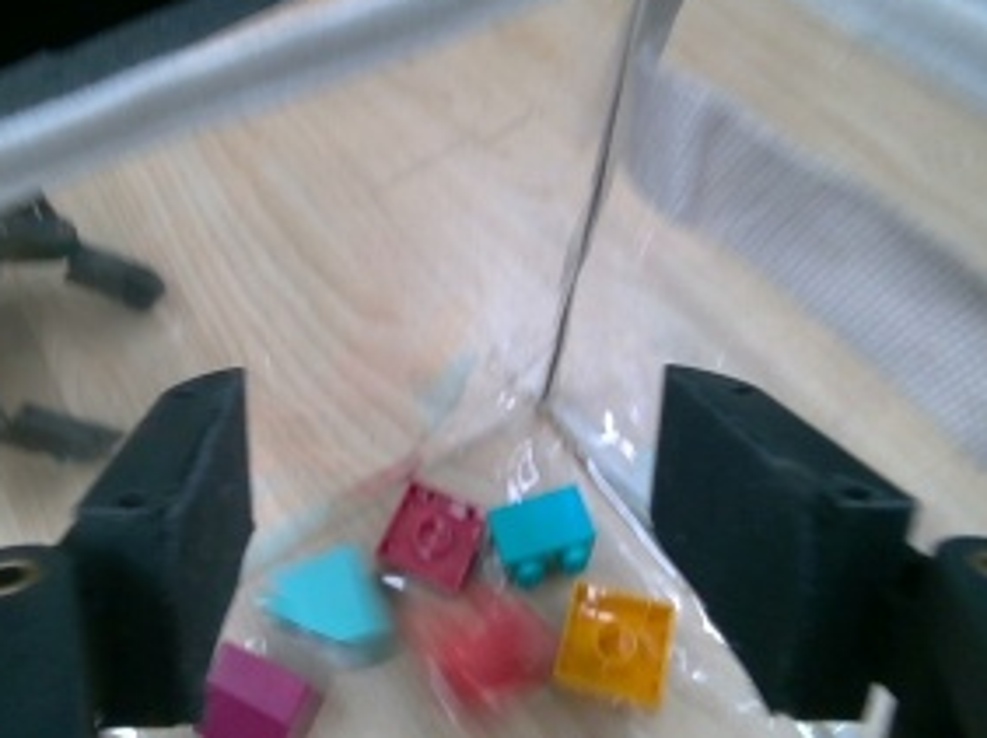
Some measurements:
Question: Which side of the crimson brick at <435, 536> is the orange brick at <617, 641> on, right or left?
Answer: right

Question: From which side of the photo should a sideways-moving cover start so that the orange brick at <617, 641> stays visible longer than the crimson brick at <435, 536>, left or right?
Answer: left

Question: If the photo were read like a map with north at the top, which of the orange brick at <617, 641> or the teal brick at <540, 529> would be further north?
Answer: the teal brick

